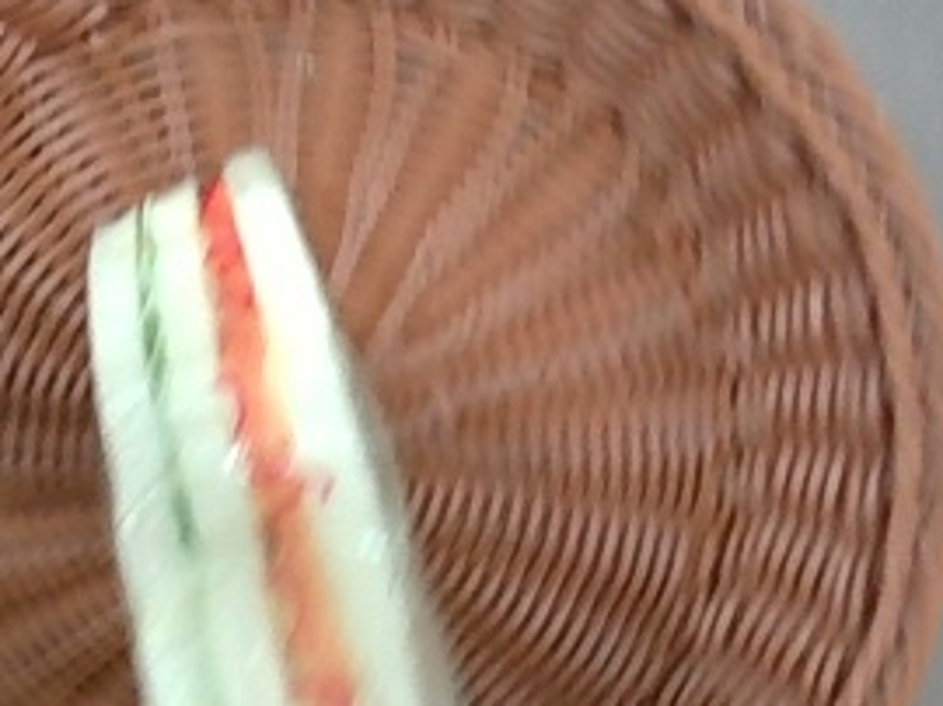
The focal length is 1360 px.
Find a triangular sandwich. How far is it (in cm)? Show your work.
Pixel: (253, 539)
Opposite edges: (119, 574), (403, 503)
Span in the image = sqrt((403 - 119)^2 + (574 - 503)^2) = 293 px
Real span: about 5.5 cm
Distance from the camera = focal length * real span / span in the image = 1360 * 5.5 / 293 = 25.5 cm
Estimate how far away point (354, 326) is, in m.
0.33
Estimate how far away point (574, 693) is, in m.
0.34
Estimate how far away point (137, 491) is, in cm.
26.2
